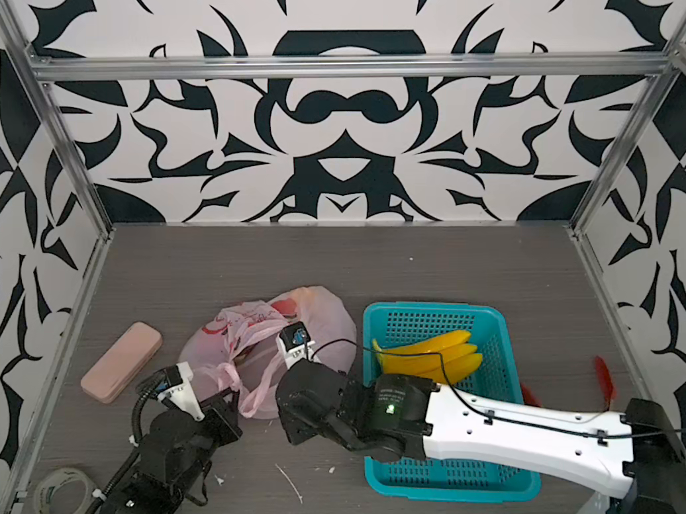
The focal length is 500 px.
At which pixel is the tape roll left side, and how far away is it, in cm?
(52, 478), 81.4 cm
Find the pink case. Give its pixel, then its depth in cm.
(108, 376), 94.4 cm
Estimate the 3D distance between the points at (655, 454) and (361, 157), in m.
0.844
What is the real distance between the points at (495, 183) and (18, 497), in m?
1.162
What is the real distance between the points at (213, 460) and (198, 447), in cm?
11.5
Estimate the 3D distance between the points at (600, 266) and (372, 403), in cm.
95.2
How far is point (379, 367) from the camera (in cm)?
91.0
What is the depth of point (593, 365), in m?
0.994
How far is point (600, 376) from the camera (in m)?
0.973
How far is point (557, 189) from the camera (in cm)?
121.4
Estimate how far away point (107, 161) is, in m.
1.140
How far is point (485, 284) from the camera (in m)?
1.140
